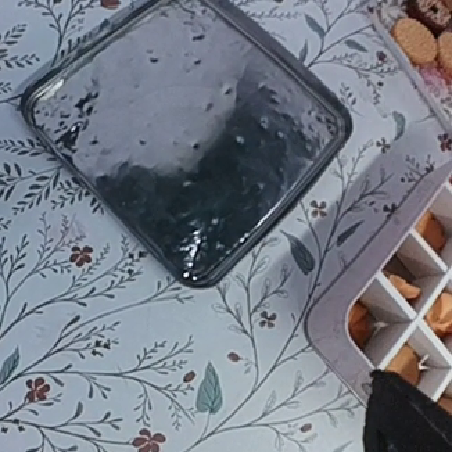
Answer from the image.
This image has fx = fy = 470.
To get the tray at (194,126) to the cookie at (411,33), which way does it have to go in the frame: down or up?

up

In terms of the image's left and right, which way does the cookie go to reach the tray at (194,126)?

left

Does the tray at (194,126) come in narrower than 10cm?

no

